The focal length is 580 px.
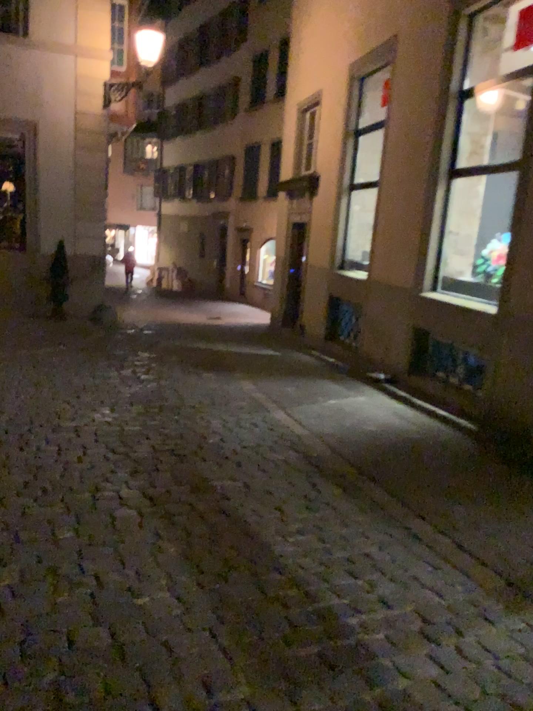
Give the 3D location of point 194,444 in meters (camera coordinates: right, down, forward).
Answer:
(-0.54, 0.73, 4.38)

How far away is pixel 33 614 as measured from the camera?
2.13 m

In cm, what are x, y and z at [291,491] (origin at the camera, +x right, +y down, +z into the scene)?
(16, 91, 366)

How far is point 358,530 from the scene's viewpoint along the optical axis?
126 inches

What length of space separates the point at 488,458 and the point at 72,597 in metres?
3.32

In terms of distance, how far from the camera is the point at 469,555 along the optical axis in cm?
299

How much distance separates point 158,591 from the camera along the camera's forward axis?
7.79ft

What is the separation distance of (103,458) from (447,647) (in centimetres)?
245

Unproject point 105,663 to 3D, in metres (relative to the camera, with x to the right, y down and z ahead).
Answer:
(-0.53, 1.05, 1.93)

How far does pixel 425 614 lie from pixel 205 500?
141cm

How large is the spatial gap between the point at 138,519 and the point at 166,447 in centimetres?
124

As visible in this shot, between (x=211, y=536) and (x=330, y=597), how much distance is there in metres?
0.72

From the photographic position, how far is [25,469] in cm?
351

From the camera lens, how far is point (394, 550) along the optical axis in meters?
2.99

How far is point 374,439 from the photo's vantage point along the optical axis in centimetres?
487

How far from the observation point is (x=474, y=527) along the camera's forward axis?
3.31 meters

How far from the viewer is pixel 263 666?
198 centimetres
